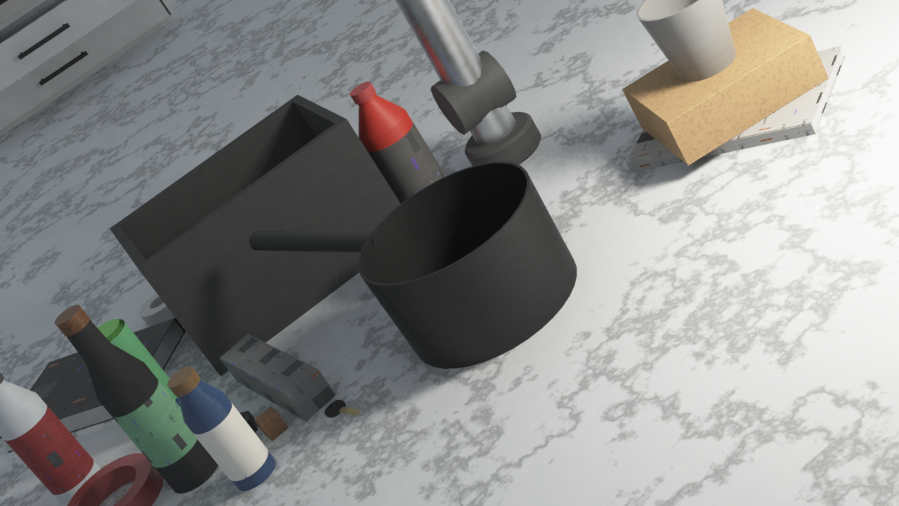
the block located at (271,424) camera distance: 139 centimeters
direct distance the block located at (271,424)–the box located at (278,377): 6 centimeters
dist the point at (510,241) to the bottle located at (394,143): 38 centimeters
the bottle located at (394,143) camera range: 161 centimeters
depth of the box located at (278,377): 142 centimeters
depth to the point at (486,64): 161 centimeters
the point at (458,349) vs the point at (414,191) farther: the point at (414,191)
